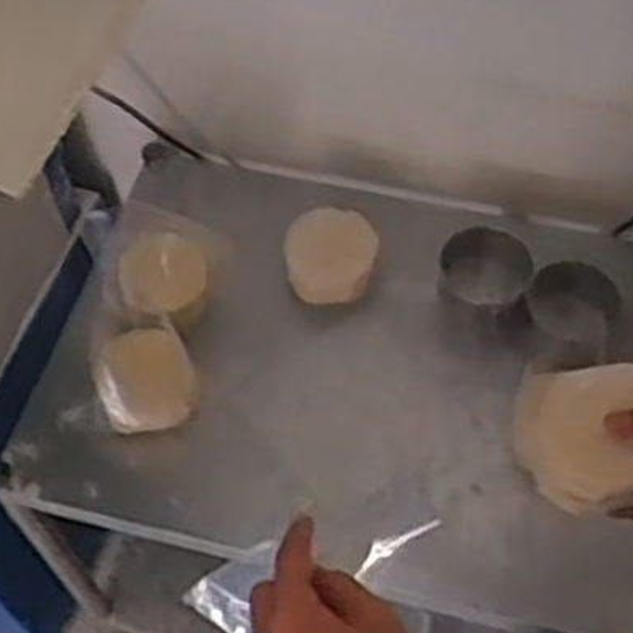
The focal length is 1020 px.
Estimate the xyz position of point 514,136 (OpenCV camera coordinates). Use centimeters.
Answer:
(18.3, -16.6, 93.8)

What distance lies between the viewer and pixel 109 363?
0.867 m

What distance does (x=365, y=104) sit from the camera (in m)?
0.935

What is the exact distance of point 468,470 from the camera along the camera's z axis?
0.861m

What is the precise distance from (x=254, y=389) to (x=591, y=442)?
36.8 cm

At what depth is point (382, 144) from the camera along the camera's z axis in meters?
0.979

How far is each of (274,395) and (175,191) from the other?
255 mm

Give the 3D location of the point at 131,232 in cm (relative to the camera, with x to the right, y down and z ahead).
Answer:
(-16.2, -7.4, 90.0)

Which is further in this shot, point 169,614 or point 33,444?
point 169,614

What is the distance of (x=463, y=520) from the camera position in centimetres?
81.2

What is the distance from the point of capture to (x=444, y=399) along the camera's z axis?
0.894 metres

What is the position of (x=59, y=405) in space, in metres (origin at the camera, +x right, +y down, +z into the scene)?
(-0.227, 0.078, 0.911)

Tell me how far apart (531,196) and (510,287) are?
0.113 metres

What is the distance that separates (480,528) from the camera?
812mm

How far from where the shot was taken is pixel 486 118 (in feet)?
3.024

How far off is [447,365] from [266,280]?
192 mm

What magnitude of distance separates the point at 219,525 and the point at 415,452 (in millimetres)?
173

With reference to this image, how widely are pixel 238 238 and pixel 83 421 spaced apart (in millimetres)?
231

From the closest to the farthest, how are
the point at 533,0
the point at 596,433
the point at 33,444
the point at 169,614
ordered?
the point at 596,433 < the point at 533,0 < the point at 33,444 < the point at 169,614

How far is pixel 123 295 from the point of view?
890mm

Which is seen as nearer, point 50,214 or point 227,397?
point 227,397

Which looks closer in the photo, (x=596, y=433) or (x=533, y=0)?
(x=596, y=433)

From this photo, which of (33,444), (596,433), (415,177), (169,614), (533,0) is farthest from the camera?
(169,614)
